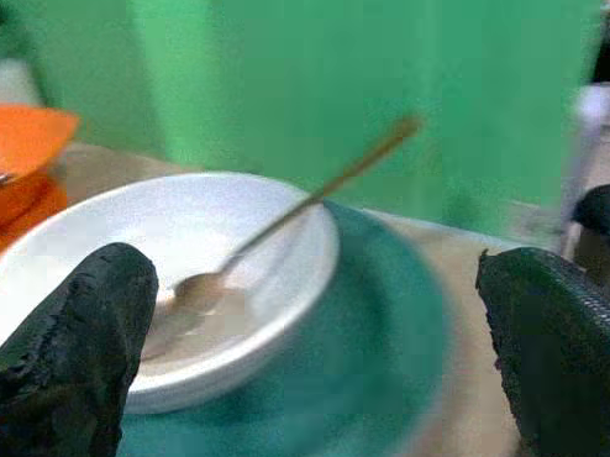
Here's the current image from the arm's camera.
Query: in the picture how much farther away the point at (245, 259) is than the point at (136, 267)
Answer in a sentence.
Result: The point at (245, 259) is 0.172 meters farther back.
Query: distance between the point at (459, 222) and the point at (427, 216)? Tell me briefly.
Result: Approximately 0.021 meters.
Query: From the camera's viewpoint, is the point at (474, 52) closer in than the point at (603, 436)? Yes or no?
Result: No
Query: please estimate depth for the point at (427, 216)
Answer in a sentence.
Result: The depth is 0.337 meters.
